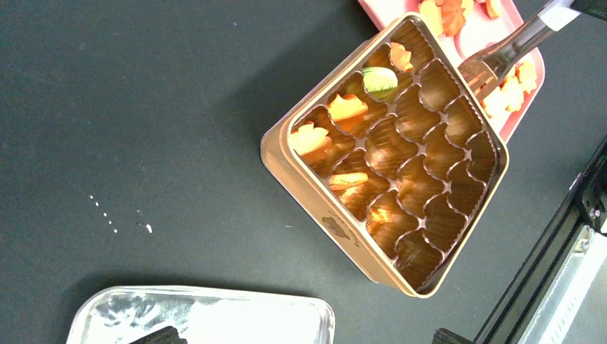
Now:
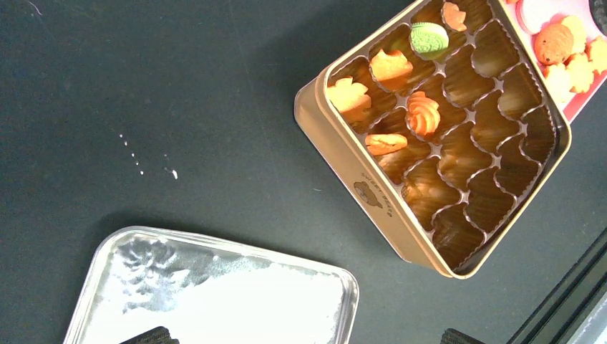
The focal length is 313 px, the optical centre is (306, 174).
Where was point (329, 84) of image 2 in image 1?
[292, 132]
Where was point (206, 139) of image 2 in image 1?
[178, 190]
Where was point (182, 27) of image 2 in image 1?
[146, 84]
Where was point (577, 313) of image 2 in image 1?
[528, 306]
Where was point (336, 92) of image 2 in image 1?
[299, 137]
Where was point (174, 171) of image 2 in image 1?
[148, 225]
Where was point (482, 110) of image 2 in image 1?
[432, 139]
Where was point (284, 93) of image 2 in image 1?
[250, 137]
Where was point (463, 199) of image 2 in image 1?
[421, 225]
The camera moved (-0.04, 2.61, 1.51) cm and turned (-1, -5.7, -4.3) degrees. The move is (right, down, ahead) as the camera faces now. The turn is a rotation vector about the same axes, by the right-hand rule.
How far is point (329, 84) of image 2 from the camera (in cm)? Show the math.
In image 1: (292, 132)
Lens distortion: small
Corrected for the turn = (292, 132) rotated by (1, 5.7, 4.3) degrees = (327, 127)
Shift in y = 127 - 84 = 43 px
Pixels from centre = 127 - 174 = -47 px
Depth = (focal length × move down - pixels from centre × move ahead) / shift = (313 × 2.61 - (-47) × 1.51) / 43 = (816.93 - (-70.97)) / 43 = 887.9 / 43 = 20.6 cm
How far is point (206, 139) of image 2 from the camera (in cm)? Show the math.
In image 1: (178, 190)
Lens distortion: small
Corrected for the turn = (178, 190) rotated by (1, 5.7, 4.3) degrees = (212, 176)
Shift in y = 176 - 139 = 37 px
Pixels from centre = 176 - 174 = 2 px
Depth = (focal length × move down - pixels from centre × move ahead) / shift = (313 × 2.61 - 2 × 1.51) / 37 = (816.93 - 3.02) / 37 = 813.91 / 37 = 22.0 cm
